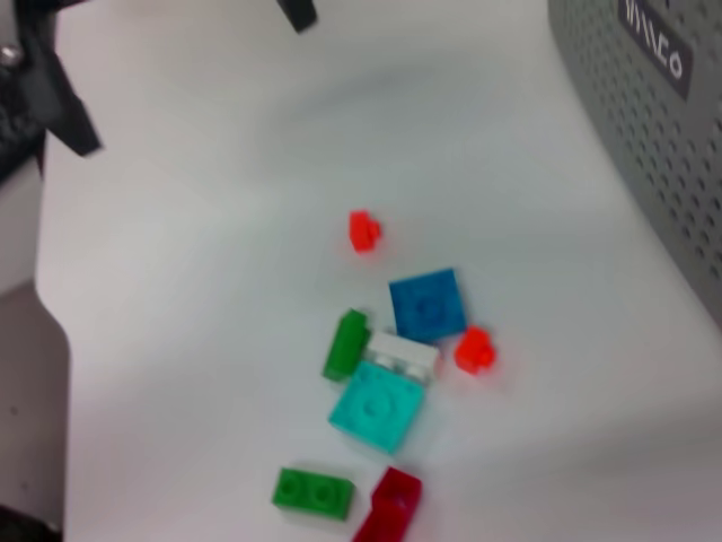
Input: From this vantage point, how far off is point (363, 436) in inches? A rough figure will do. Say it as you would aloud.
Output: Eleven inches.
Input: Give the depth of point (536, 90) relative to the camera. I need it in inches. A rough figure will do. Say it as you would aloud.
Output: Fifteen inches.
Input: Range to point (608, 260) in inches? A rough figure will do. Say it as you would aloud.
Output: Twelve inches.
